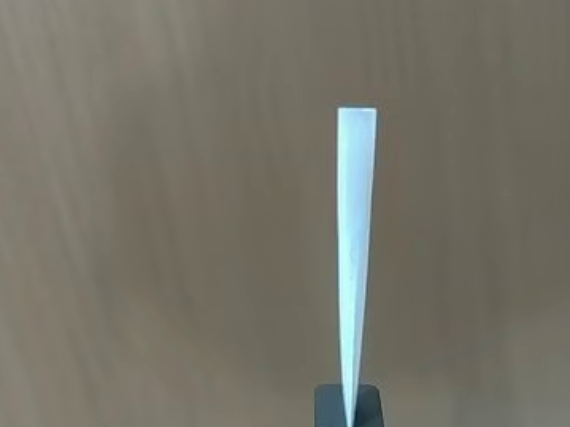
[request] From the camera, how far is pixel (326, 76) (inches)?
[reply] About 14.2 inches from the camera.
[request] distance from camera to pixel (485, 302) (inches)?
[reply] Somewhere near 16.8 inches.
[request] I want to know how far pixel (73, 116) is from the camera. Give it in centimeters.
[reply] That's 31.8 centimeters.
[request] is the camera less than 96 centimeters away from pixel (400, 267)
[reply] yes
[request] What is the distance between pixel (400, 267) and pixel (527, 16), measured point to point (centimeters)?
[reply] I'd say 17.8 centimeters.
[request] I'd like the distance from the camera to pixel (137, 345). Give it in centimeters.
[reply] Approximately 34.6 centimeters.
